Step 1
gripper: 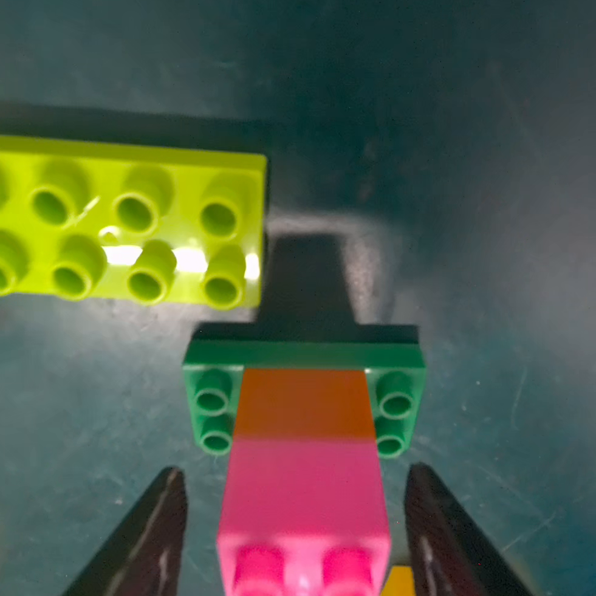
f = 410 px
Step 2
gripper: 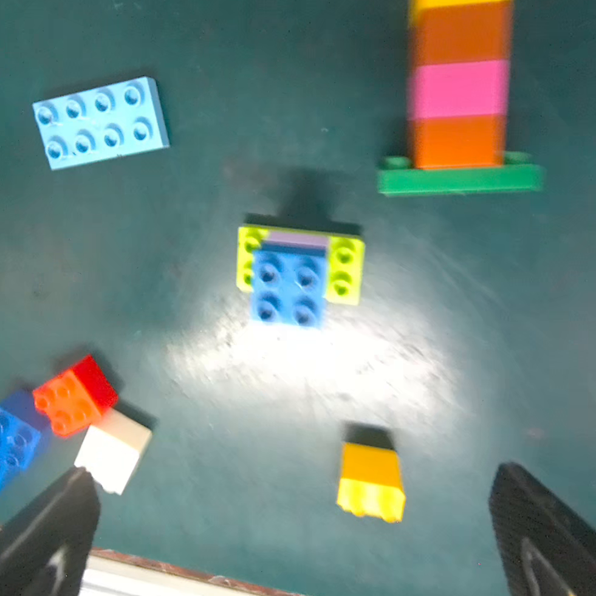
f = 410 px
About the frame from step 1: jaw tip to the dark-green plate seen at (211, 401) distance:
1.2 inches
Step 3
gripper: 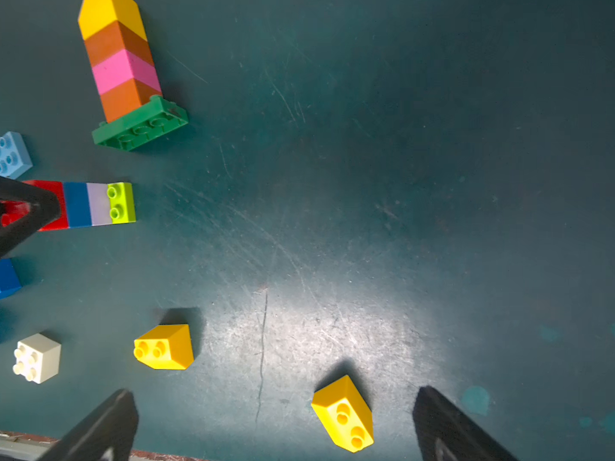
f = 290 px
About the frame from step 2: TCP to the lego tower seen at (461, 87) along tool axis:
4.5 inches
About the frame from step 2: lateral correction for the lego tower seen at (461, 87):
right
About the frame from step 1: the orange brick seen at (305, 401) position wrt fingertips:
0.2 inches right, 0.7 inches up, 0.4 inches forward
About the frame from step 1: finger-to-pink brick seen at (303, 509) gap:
0.8 inches
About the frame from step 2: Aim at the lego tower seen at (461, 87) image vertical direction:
up
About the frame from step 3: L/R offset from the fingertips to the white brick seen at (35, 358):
8.9 inches left
